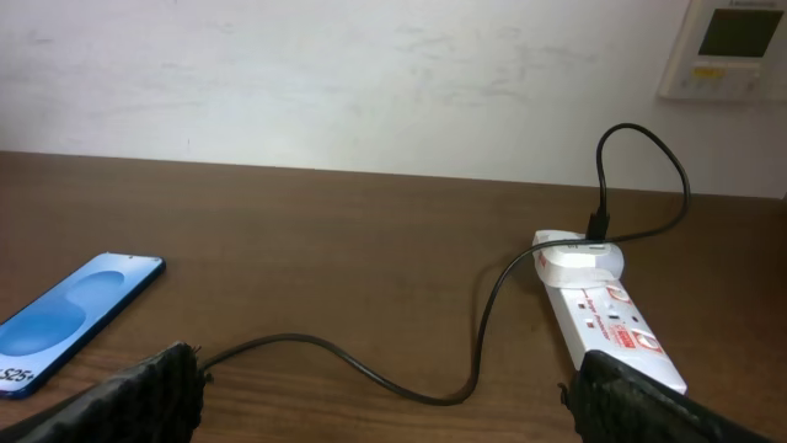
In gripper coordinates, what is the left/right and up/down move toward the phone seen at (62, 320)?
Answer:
10.4 inches to the left, 5.3 inches down
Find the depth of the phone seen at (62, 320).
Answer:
Roughly 12.5 inches
